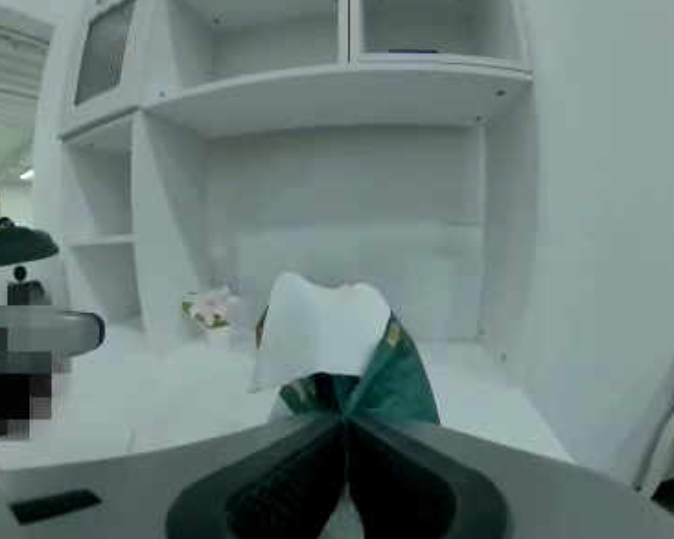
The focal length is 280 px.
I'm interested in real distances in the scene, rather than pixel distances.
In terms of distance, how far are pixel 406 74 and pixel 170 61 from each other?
0.509 meters

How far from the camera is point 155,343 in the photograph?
1.706 ft

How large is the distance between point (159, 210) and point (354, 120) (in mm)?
466

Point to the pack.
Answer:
(350,337)

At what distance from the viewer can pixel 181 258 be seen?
1.975 ft

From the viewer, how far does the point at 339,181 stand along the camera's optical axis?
2.141 feet

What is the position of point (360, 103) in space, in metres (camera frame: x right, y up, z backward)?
(0.043, 0.323, -0.496)

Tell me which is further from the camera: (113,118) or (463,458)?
(113,118)

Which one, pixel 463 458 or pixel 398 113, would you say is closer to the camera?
pixel 463 458

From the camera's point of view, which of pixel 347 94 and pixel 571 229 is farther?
pixel 347 94

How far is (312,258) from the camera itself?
27.30 inches

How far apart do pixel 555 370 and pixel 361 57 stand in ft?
1.779

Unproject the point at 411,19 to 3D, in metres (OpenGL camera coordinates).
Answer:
(0.176, 0.611, -0.533)

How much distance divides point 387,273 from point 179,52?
0.715 metres

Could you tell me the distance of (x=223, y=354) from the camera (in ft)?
1.811

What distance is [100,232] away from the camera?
612 mm

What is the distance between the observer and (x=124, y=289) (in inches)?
27.21

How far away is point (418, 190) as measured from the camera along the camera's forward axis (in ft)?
2.045
